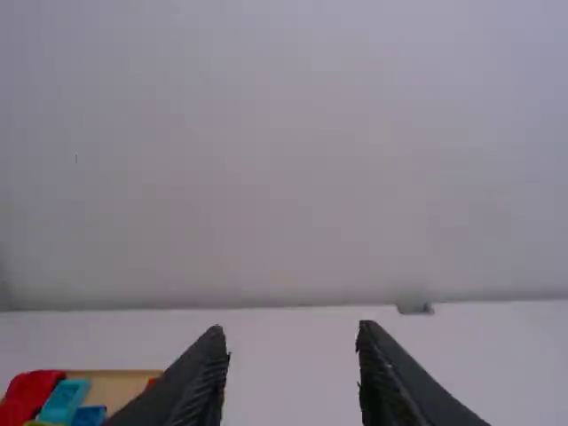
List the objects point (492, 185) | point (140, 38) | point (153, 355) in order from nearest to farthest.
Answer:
point (140, 38), point (153, 355), point (492, 185)

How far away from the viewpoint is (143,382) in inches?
18.94

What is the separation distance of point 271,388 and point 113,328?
29.6 centimetres

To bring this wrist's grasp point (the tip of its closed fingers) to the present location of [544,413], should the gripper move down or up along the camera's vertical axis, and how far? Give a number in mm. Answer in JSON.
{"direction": "down", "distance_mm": 221}

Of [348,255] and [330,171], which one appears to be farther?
[348,255]

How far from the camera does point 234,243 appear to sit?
0.61 m

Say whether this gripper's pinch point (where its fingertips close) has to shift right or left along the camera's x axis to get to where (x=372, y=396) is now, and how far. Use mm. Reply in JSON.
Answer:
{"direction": "right", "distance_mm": 19}

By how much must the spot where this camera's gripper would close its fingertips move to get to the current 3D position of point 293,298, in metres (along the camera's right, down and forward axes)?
(0.003, 0.122, 0.564)

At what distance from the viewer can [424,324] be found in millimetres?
598

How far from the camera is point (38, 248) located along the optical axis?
59.2 centimetres

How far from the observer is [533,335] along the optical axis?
22.59 inches

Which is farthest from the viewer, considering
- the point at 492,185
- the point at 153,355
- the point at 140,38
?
the point at 492,185

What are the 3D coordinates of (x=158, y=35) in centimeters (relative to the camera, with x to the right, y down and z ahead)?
(-18.5, -25.1, 47.5)

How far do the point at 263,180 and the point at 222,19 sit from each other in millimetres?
236

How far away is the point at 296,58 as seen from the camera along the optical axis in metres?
0.50

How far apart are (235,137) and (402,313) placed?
0.43m

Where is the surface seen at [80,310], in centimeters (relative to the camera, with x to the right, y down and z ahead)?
(-39.8, 17.7, 64.7)

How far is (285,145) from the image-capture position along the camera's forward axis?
0.54 meters

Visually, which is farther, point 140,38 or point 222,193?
point 222,193

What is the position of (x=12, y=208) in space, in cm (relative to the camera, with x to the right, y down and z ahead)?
(-45.6, -1.4, 56.0)

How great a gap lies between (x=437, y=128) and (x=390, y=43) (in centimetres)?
14.8

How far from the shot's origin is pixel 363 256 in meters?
0.63

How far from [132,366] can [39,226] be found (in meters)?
0.29

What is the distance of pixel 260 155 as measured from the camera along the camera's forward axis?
21.58 inches

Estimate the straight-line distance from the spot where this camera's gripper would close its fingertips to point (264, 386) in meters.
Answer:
0.44

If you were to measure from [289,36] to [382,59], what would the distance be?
0.456 feet
